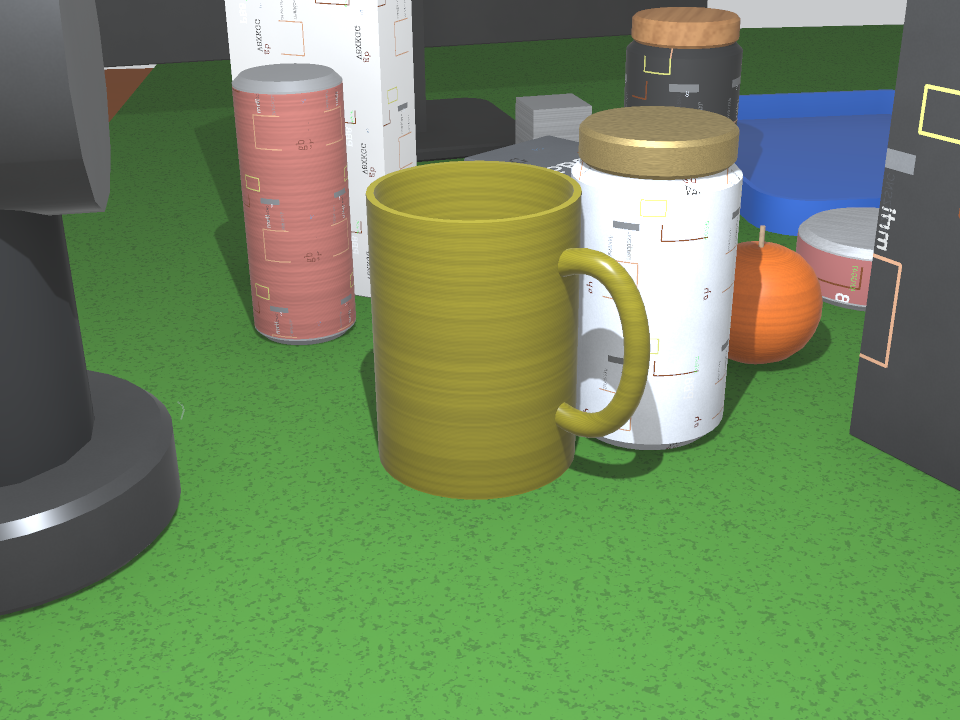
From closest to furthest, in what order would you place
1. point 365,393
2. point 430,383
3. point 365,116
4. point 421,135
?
point 430,383 < point 365,393 < point 365,116 < point 421,135

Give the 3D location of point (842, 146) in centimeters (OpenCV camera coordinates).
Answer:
(28.7, -16.9, 95.1)

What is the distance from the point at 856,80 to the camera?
3.915 feet

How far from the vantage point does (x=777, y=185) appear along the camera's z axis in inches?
33.66

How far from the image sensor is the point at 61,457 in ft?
1.42

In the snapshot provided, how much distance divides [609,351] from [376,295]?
0.325ft

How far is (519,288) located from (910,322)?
0.16 metres

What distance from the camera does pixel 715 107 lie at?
712mm

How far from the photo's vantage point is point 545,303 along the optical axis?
0.45 meters

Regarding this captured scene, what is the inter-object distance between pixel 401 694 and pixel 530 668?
0.04 m

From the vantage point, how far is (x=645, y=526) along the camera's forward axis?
17.98 inches

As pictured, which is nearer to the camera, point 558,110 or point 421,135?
point 558,110

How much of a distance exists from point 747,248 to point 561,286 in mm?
153

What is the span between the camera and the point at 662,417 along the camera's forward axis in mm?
498

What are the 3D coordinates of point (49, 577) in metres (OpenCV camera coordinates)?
(-0.147, 0.074, 0.409)

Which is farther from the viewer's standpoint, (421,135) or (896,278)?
(421,135)

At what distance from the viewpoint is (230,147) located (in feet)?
3.21
